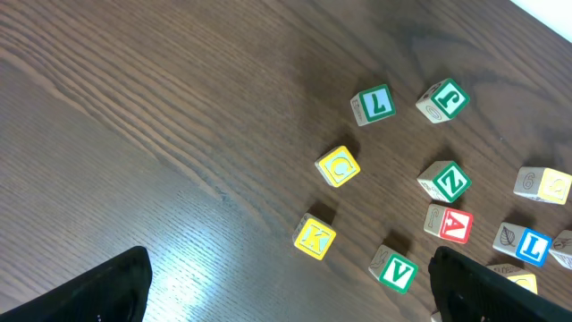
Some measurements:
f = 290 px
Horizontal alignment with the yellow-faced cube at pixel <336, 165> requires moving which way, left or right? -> right
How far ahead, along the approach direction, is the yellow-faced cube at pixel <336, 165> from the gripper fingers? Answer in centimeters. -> 17.3 cm
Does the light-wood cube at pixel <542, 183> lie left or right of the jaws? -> right
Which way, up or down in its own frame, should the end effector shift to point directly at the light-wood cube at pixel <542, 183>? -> down
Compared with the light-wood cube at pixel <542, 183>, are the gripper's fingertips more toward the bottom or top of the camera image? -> bottom
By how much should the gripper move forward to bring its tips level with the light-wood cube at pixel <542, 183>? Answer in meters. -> 0.176 m
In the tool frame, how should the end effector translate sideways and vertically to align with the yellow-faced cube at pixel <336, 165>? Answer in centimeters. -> 4.5 cm to the right, 5.1 cm down
